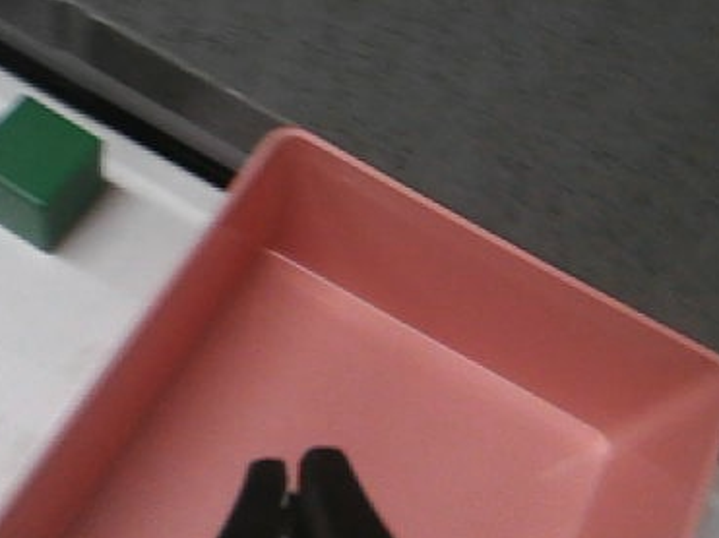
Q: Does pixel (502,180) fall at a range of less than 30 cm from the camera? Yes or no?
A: No
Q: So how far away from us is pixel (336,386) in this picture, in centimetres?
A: Approximately 48.6 cm
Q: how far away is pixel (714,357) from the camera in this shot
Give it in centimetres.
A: Approximately 42.3 cm
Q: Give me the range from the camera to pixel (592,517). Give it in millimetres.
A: Approximately 487 mm
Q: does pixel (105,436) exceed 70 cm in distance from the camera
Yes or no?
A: No
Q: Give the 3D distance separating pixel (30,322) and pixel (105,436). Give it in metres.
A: Approximately 0.101 m
